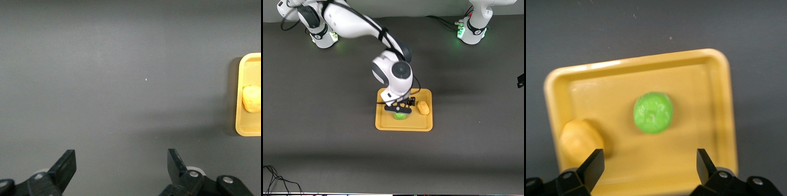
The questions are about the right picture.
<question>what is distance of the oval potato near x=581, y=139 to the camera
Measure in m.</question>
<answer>About 0.272 metres</answer>
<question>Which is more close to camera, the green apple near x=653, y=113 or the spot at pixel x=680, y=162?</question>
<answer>The green apple near x=653, y=113</answer>
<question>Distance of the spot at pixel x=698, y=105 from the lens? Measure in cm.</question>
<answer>About 31.8 centimetres</answer>
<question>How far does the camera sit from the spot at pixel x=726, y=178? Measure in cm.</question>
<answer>About 10.0 centimetres</answer>
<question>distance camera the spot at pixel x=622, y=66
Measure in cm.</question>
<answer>About 29.1 centimetres</answer>
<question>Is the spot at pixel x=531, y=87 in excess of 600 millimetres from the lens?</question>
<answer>No</answer>
